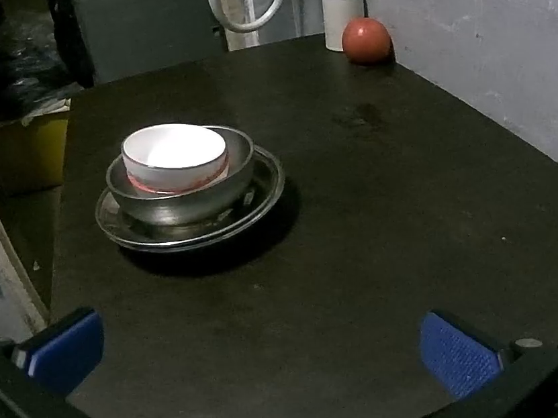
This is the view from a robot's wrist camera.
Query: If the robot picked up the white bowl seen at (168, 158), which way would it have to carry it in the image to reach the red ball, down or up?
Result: up
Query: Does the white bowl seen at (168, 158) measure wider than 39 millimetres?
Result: yes
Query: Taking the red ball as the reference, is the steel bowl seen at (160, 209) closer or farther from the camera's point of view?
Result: closer
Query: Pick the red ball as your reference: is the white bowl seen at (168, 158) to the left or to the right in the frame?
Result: left
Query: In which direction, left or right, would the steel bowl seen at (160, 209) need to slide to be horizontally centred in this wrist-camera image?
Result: right
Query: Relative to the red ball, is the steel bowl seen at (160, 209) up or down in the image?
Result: down
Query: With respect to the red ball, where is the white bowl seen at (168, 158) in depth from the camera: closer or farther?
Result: closer
